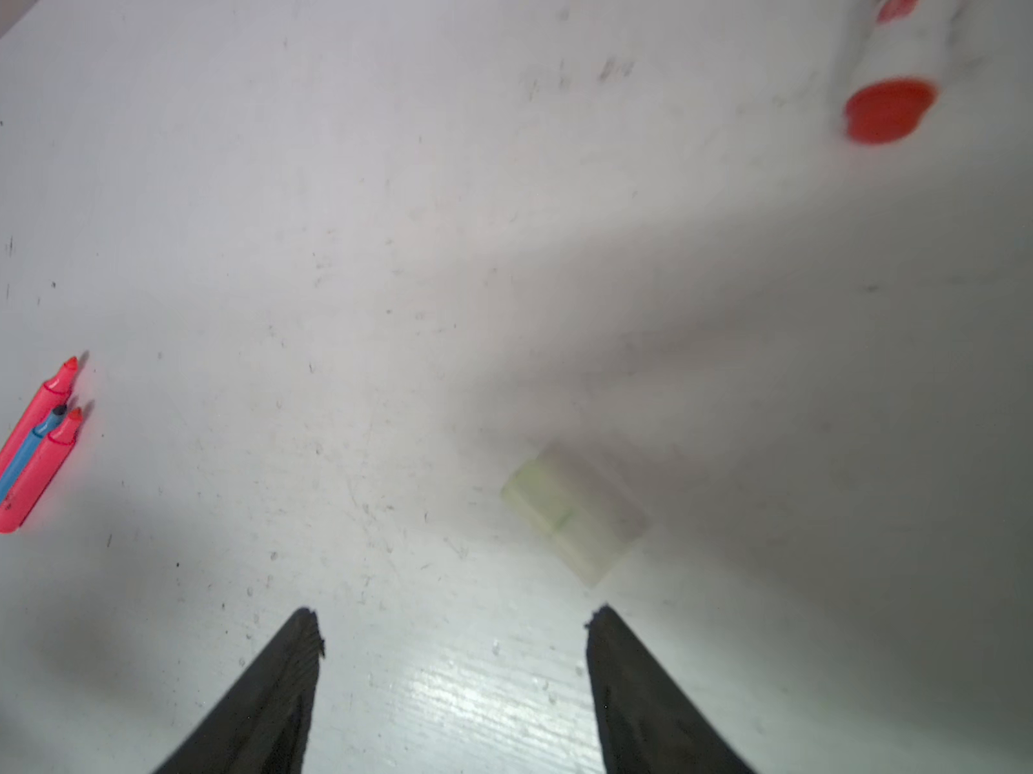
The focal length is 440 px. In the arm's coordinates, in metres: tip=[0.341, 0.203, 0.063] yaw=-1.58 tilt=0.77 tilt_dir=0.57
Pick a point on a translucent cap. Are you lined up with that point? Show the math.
Translucent cap: at (571, 513)
Spot straight below the gripper: (526, 570)
Gap right in the picture: about 0.016 m
Gap up in the picture: about 0.018 m
Picture right, in the arm's axes = (cos(yaw), sin(yaw)) = (cos(-1.58), sin(-1.58)) = (-0.009, -1.000)
Picture up, in the arm's axes = (-sin(yaw), cos(yaw)) = (1.000, -0.009)
Move = gap right * picture right + gap up * picture up = 0.016 * (-0.009, -1.000) + 0.018 * (1.000, -0.009) = (0.018, -0.016) m
Goal = tip + move = (0.341, 0.203) + (0.018, -0.016) = (0.359, 0.187) m
Distance to move = sqrt(0.018^2 + (-0.016)^2) = 0.024 m
Lined up (within 0.02 m)? 0.024 >= 0.02, so no
